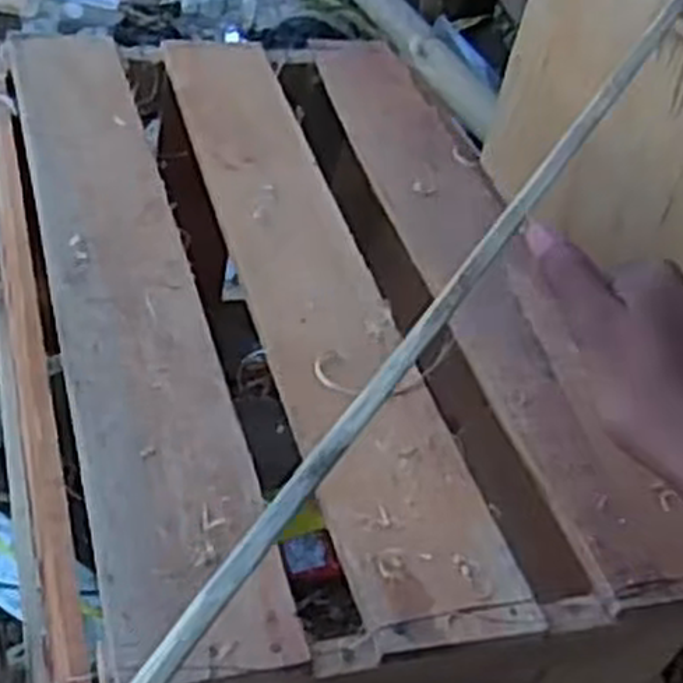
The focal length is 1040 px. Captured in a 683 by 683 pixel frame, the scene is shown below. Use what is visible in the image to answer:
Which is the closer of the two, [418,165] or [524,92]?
[418,165]

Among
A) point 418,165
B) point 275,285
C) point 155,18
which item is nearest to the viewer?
point 275,285

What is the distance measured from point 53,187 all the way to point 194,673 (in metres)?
0.360

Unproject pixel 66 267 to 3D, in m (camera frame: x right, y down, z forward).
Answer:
(-0.166, -0.045, 0.621)

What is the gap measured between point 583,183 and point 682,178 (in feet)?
0.385

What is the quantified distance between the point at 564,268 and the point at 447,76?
84.3cm

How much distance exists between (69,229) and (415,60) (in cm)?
72.3

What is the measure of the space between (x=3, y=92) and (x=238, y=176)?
0.205m

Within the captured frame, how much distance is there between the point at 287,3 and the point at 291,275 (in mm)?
960

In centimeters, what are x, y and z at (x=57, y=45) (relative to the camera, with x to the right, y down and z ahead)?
(-22.3, -23.3, 80.5)

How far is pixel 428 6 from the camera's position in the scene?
1.505 m

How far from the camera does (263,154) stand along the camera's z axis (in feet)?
2.517

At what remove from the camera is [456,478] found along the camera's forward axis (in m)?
0.561

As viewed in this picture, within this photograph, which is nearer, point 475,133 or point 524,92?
point 524,92

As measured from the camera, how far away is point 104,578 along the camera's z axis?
1.549 feet

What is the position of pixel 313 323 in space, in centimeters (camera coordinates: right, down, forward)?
(-1.7, -1.1, 63.5)

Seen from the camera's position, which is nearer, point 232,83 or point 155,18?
point 232,83

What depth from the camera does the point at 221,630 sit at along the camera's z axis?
0.464 metres

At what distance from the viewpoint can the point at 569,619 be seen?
52.6cm

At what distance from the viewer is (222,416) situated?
558 mm

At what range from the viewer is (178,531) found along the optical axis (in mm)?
500

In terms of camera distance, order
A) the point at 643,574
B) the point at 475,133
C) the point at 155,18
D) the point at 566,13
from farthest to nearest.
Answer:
1. the point at 155,18
2. the point at 475,133
3. the point at 566,13
4. the point at 643,574

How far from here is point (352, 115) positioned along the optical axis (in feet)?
2.753
